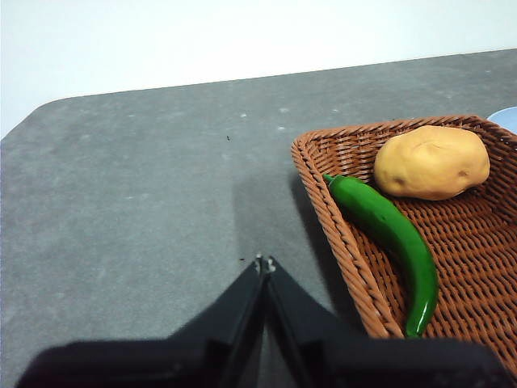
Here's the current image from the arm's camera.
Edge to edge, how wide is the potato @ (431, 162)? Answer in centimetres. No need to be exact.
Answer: ~6 centimetres
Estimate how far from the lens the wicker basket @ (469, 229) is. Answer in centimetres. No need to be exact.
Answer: ~30 centimetres
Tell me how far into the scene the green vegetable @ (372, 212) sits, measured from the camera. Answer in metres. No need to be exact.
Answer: ~0.28 metres
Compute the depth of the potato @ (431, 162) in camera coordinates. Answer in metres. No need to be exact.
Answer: ~0.30 metres
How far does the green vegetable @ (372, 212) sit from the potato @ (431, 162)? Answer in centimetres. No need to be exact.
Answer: ~7 centimetres
